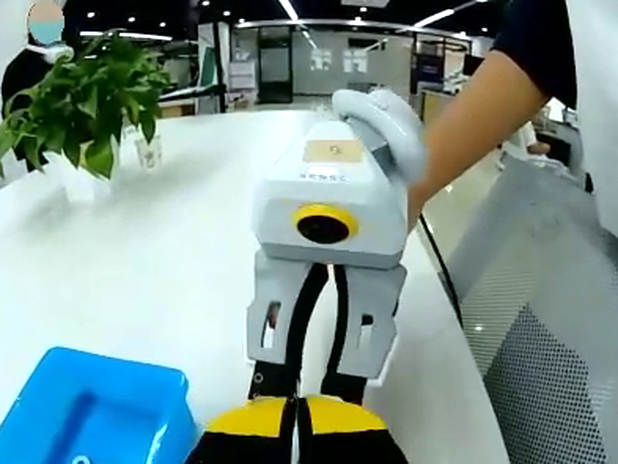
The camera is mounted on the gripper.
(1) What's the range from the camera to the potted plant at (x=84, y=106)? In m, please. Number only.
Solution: 0.421
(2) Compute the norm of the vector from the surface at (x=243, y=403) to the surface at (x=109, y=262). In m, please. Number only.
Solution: 0.287
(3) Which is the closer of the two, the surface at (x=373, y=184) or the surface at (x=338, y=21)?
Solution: surface at (x=373, y=184)
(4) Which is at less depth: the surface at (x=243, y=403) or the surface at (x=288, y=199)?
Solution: surface at (x=288, y=199)
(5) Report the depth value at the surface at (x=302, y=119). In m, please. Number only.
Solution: 1.350
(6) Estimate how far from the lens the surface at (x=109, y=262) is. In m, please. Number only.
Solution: 0.384
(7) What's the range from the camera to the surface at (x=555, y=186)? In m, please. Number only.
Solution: 0.255
